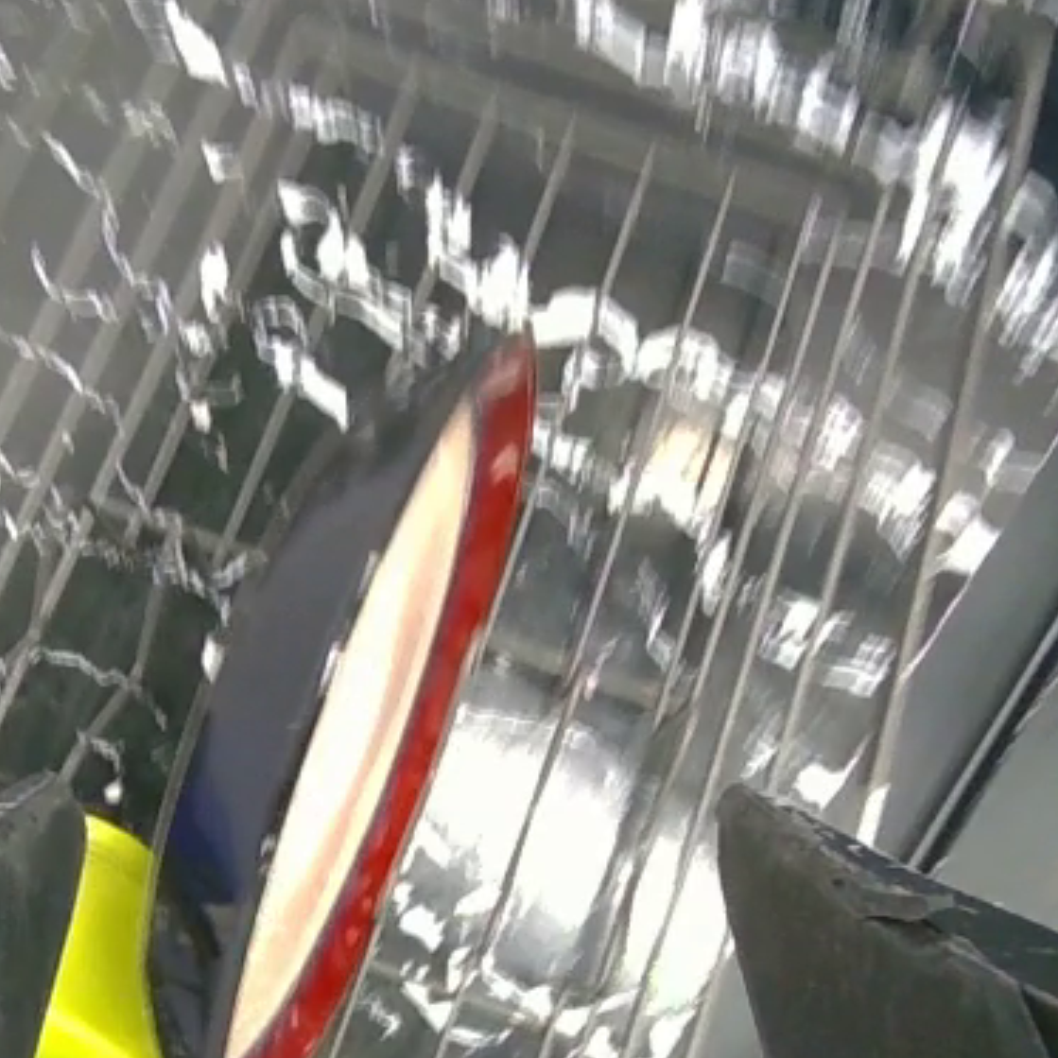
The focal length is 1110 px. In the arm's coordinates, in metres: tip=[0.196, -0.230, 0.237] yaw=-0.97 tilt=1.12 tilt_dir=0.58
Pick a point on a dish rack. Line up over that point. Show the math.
Dish rack: at (738, 185)
Going straight down, the gripper lands at: (379, 884)
Gap right in the image ≈ 0.132 m
Gap up in the image ≈ 0.262 m
Image right, in the arm's axes = (cos(yaw), sin(yaw)) = (cos(-0.97), sin(-0.97)) = (0.565, -0.825)
Image up, in the arm's axes = (-sin(yaw), cos(yaw)) = (0.825, 0.565)
Move = gap right × image right + gap up × image up = 0.132 × (0.565, -0.825) + 0.262 × (0.825, 0.565) = (0.291, 0.039) m
Goal = tip + move = (0.196, -0.230) + (0.291, 0.039) = (0.487, -0.191) m
Length of the move = √(0.291² + 0.039²) = 0.294 m
Already lined up (within 0.02 m)? 0.294 ≥ 0.02, so no
